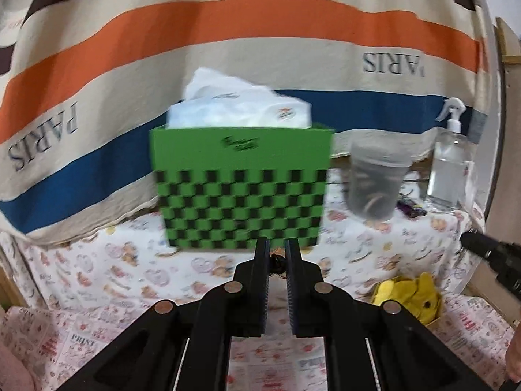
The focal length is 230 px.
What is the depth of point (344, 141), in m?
0.35
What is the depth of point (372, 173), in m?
0.28
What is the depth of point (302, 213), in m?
0.23
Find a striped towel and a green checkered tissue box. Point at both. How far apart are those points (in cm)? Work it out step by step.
Striped towel: at (392, 41), depth ≈ 26.3 cm
Green checkered tissue box: at (231, 186), depth ≈ 21.2 cm
Gap in the image plane ≈ 32.0 cm
Depth gap = 26.3 - 21.2 = 5.1 cm
Total distance = √(gap in the image plane² + depth gap²) = √(32.0² + 5.1²) = 32.4 cm
